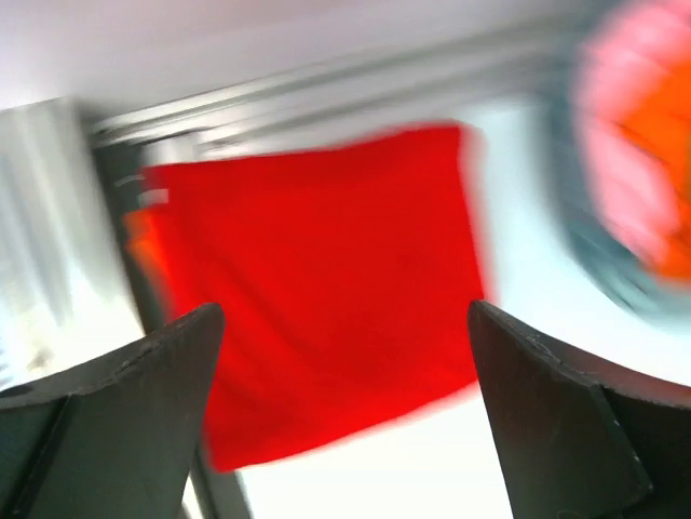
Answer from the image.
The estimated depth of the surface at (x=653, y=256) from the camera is 0.336 m.
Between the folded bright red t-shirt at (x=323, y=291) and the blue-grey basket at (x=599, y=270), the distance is 0.219 m.
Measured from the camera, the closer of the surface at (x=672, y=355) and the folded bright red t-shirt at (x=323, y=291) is the folded bright red t-shirt at (x=323, y=291).
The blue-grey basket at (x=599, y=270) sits 0.330 m from the camera.
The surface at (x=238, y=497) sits 0.355 m from the camera.
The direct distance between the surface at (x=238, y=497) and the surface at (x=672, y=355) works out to 0.428 m.
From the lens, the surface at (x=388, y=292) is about 0.343 m away.
